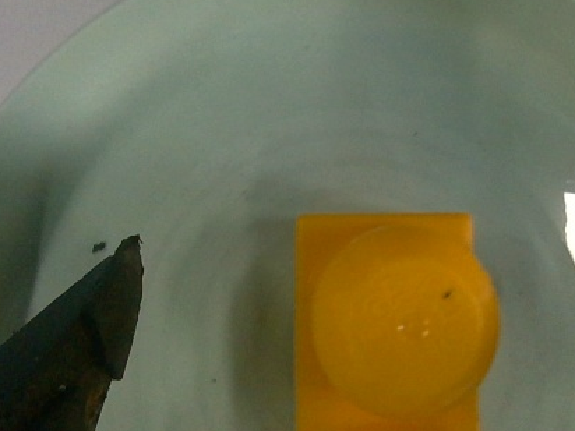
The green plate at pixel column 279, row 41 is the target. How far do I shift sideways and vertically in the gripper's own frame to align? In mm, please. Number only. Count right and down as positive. [-17, -25]
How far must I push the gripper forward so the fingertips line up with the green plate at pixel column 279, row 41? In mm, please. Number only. 54
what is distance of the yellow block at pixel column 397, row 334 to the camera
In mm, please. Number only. 77
